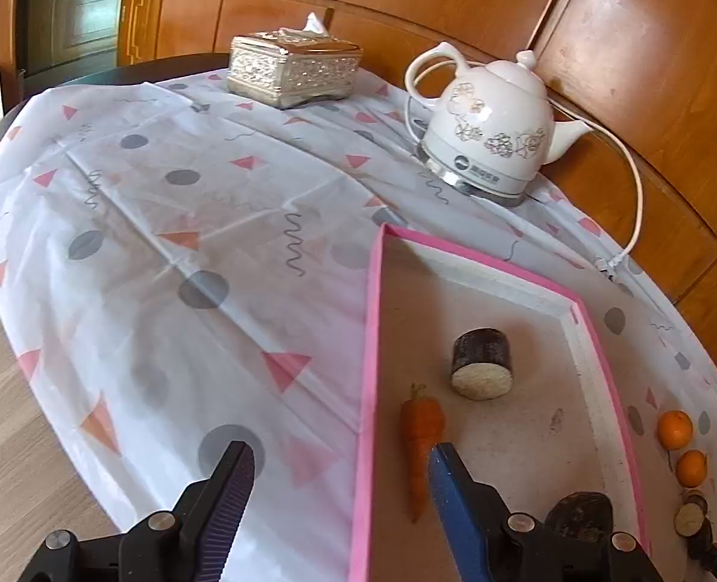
1. At what distance from the camera does the white kettle seen at (488,125) appear, in cm?
36.6
2. What distance is the surface at (473,108) from the camera at, in cm?
36.9
3. What is the depth value of the surface at (454,369), in cm?
19.7
4. What's the z-distance of the surface at (430,56) from the camera, in cm?
38.6
5. What distance separates the surface at (326,181) from the camera, in cm?
32.3
6. Can you tell how far the surface at (75,489) is from the camera, in cm?
13.2
